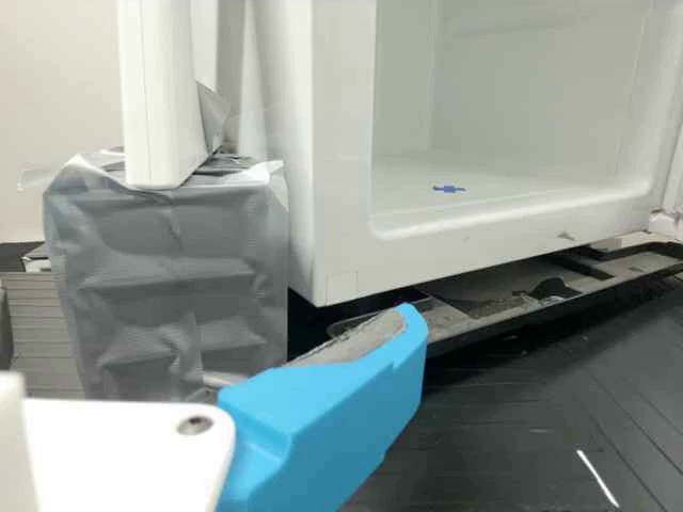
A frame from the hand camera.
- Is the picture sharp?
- It is somewhat soft and grainy, but the main shapes are clear.
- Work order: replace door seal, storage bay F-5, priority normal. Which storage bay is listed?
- F-5
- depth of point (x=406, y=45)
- 53.3 centimeters
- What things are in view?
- Open white appliance, taped grey block, blue gripper finger, dark floor
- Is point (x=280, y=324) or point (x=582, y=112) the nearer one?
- Point (x=280, y=324)
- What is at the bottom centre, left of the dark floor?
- It is a bright blue gripper finger with a grey pad.
